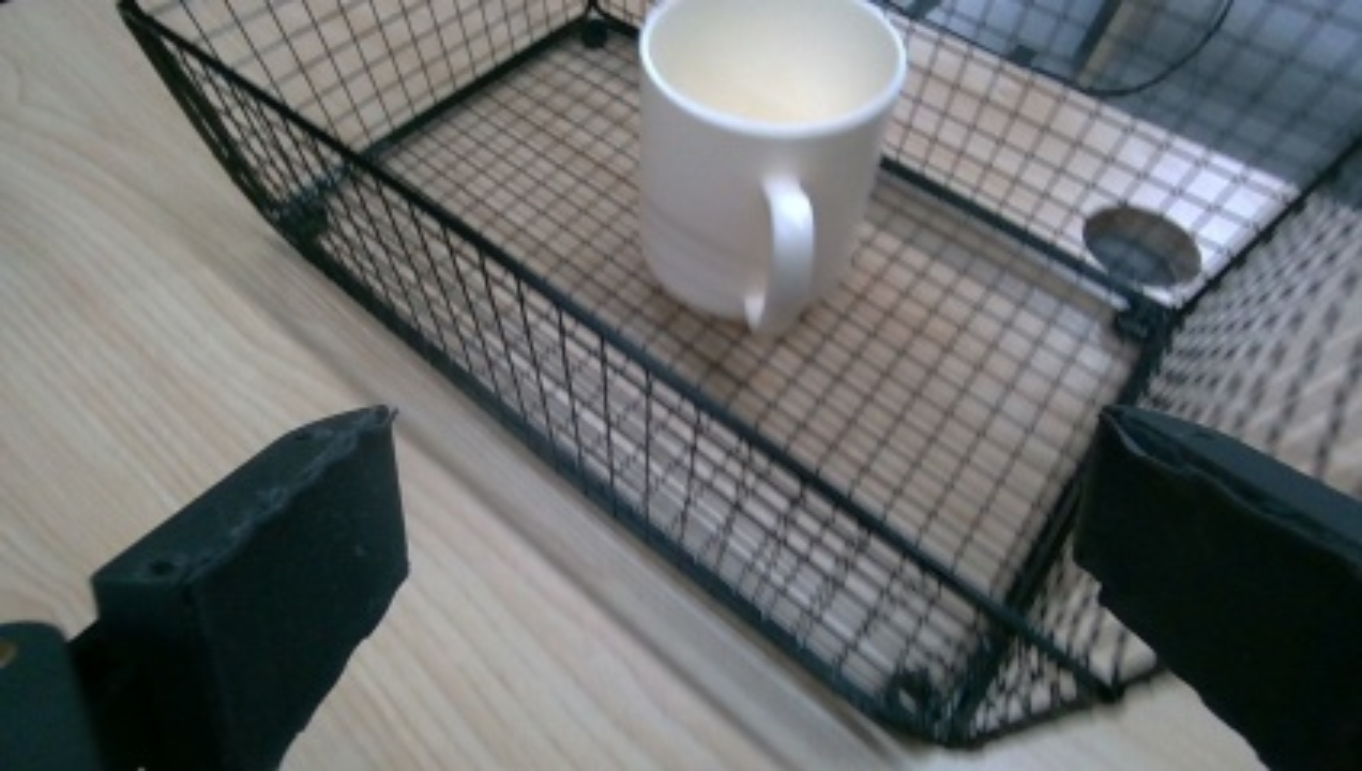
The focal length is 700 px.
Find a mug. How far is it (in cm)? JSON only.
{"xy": [772, 72], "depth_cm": 25.9}
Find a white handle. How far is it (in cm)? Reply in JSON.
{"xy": [778, 300], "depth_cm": 20.9}
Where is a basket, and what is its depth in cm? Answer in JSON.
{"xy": [840, 460], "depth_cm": 24.4}
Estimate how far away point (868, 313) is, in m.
0.280
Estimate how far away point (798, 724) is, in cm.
20.3
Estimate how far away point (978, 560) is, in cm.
22.7
